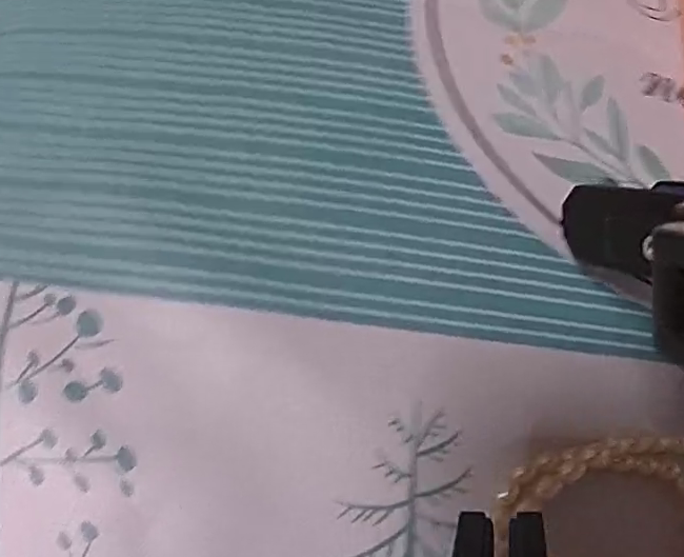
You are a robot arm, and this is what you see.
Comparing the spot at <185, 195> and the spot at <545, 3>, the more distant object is the spot at <545, 3>.
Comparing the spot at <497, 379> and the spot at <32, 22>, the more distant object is the spot at <32, 22>.
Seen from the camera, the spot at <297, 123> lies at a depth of 6.7 in.
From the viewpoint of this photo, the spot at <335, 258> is 6.2 in away.
